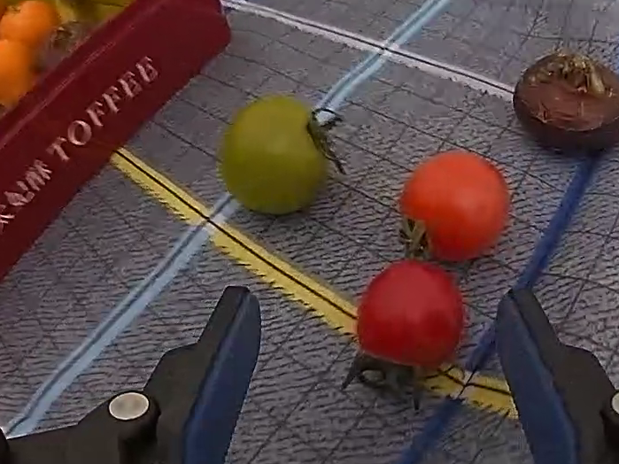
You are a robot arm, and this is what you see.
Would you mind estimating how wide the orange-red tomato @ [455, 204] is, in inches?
about 1.2 inches
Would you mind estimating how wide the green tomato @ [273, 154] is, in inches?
about 1.4 inches
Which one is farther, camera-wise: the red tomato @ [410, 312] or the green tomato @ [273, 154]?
the green tomato
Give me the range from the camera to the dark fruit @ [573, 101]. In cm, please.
about 17.2 centimetres
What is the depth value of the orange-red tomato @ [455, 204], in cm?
about 14.6 centimetres
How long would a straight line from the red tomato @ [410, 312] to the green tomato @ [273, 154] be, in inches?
about 2.6 inches
